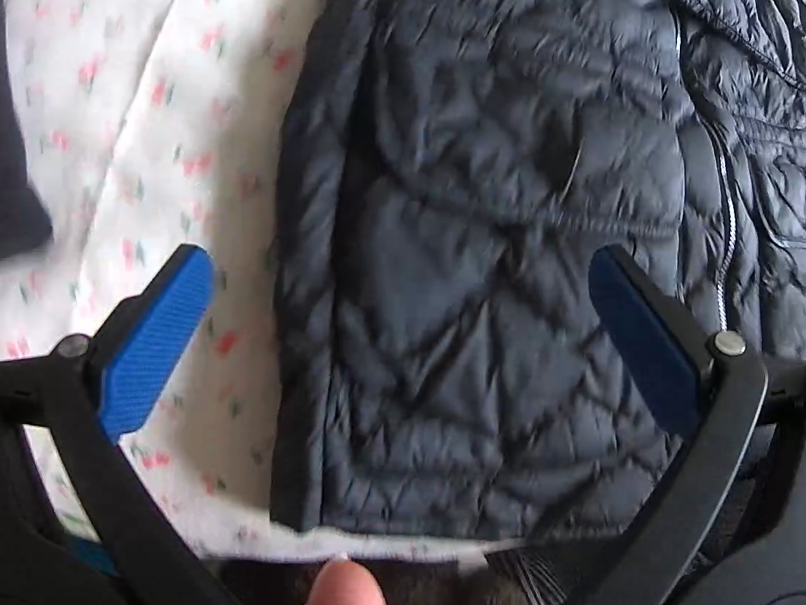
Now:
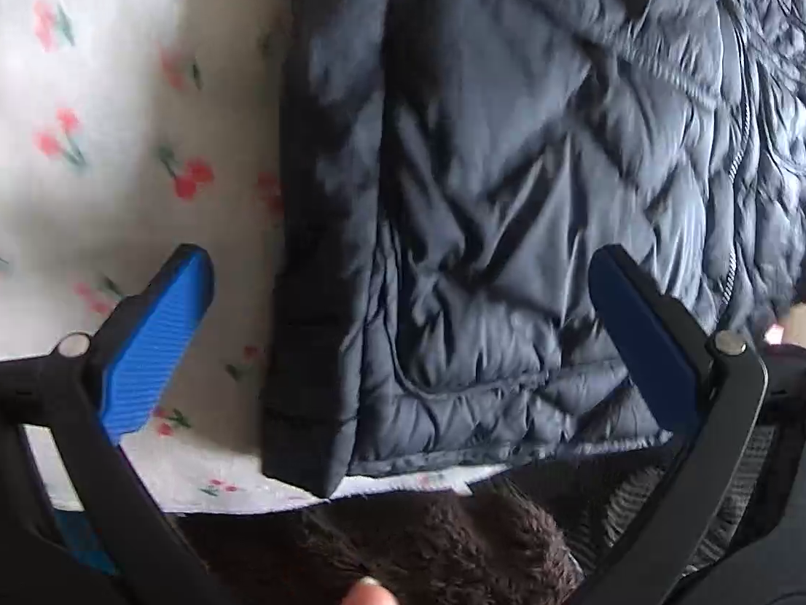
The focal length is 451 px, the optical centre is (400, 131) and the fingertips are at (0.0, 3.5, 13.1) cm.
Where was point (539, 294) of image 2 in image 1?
[463, 414]
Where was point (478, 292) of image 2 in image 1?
[414, 412]
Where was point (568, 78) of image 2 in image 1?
[481, 262]
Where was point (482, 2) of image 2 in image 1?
[401, 223]
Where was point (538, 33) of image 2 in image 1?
[452, 235]
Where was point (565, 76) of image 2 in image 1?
[478, 261]
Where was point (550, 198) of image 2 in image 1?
[463, 351]
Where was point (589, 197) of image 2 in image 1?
[504, 346]
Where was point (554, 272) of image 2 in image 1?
[475, 401]
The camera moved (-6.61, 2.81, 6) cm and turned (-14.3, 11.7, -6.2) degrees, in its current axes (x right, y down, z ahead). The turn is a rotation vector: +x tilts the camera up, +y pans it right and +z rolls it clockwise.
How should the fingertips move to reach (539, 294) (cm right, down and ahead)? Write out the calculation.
Match in image 1: (463, 414)
Lens distortion: significant, but it mostly cancels in the depth
Without the rotation = (463, 414) rotated by (14.3, -11.7, 6.2) degrees = (347, 275)
Shift in x = 347 − 539 = -192 px
Pixels from centre = 347 − 400 = -53 px
Depth = (focal length × move right − pixels from centre × move ahead) / shift = (451 × (-6.61) − (-53) × 6) / (-192) = (-2981.11 − (-318)) / (-192) = -2663.11 / (-192) = 13.9 cm
Right of the camera ≈ 4.7 cm
Down from the camera ≈ 5.4 cm
From the fingertips = (right, down, depth) − fingertips = (4.7, 5.4, 13.9) − (0.0, 3.5, 13.1) = (4.7, 1.9, 0.8) cm
If I closed now, would that point be between the fingertips? no
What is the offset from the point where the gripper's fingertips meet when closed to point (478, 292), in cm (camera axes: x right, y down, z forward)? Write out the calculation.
Match in image 1: (414, 412)
Lens distortion: significant, but it mostly cancels in the depth
Without the rotation = (414, 412) rotated by (14.3, -11.7, 6.2) degrees = (302, 273)
Shift in x = 302 − 478 = -176 px
Pixels from centre = 302 − 400 = -98 px
Depth = (focal length × move right − pixels from centre × move ahead) / shift = (451 × (-6.61) − (-98) × 6) / (-176) = (-2981.11 − (-588)) / (-176) = -2393.11 / (-176) = 13.6 cm
Right of the camera ≈ 2.5 cm
Down from the camera ≈ 5.2 cm
From the fingertips = (right, down, depth) − fingertips = (2.5, 5.2, 13.6) − (0.0, 3.5, 13.1) = (2.5, 1.7, 0.5) cm
If I closed now, would that point be between the fingertips? maybe
